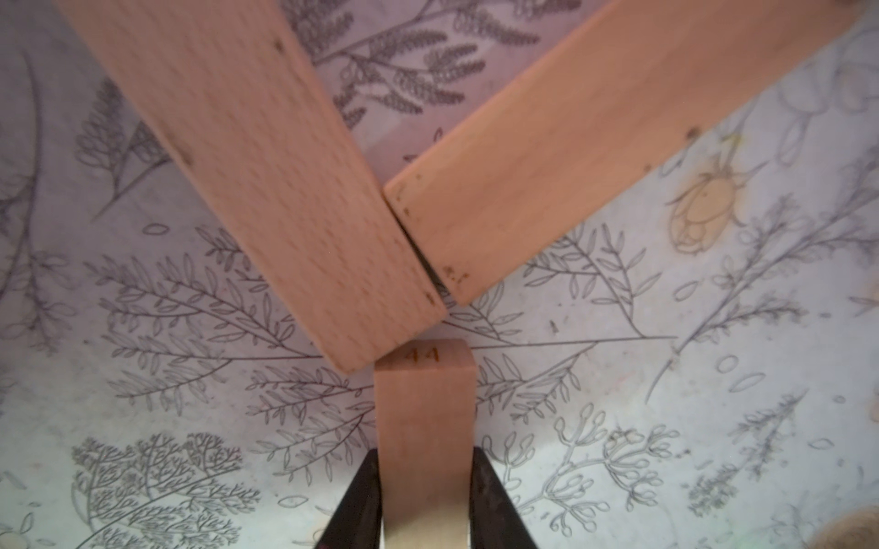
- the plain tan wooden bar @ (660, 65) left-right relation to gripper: Right.
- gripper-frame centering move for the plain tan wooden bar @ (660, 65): 4.4 centimetres right / 9.7 centimetres up.
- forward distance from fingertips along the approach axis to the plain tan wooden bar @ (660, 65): 0.7 centimetres.
